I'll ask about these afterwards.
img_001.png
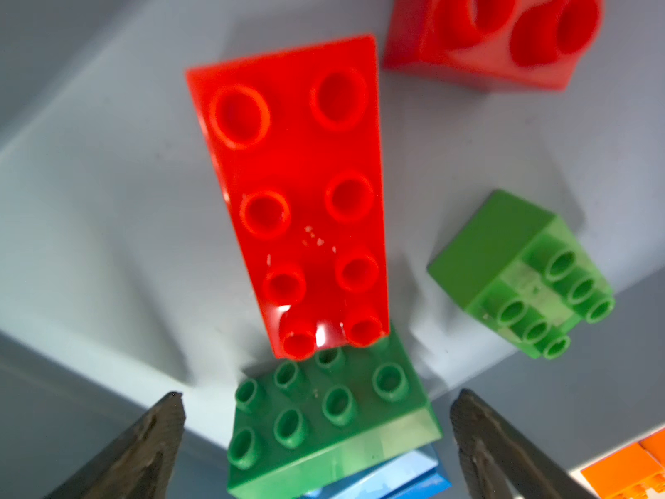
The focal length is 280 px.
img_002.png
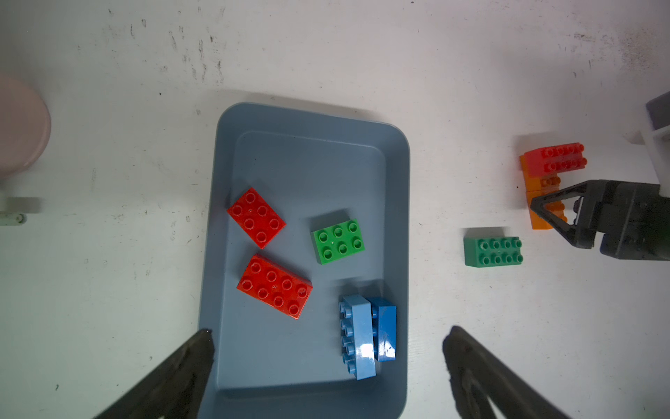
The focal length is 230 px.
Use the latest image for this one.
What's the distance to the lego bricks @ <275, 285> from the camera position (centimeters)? approx. 21.8 centimetres
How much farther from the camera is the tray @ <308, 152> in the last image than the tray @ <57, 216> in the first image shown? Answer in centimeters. 19.4 centimetres
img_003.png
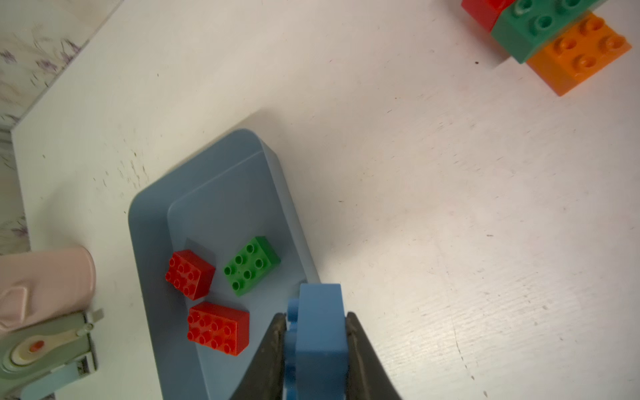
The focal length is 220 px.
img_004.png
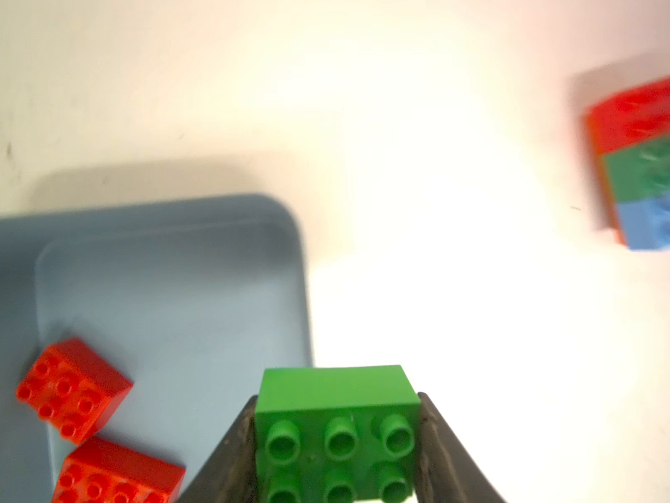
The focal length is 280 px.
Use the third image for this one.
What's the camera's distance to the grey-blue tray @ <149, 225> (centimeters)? approx. 26.8 centimetres
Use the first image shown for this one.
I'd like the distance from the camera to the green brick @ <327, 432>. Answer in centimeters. approx. 8.4 centimetres
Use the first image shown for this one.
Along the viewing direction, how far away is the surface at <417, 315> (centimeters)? approx. 10.9 centimetres
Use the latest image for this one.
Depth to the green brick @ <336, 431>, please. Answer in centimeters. approx. 7.3 centimetres
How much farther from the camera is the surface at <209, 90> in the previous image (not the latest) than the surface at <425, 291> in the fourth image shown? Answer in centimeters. 7.9 centimetres
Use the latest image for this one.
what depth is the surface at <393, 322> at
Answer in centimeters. approx. 19.8 centimetres
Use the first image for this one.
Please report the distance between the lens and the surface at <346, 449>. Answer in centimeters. approx. 8.3 centimetres
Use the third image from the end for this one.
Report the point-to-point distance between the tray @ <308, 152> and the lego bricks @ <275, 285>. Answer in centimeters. approx. 13.4 centimetres
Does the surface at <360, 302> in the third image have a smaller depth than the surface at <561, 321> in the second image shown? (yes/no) yes
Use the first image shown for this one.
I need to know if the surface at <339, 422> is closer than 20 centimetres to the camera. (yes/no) yes
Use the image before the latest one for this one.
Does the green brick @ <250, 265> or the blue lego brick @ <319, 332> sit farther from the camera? the green brick
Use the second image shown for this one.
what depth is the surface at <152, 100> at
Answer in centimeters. approx. 23.3 centimetres
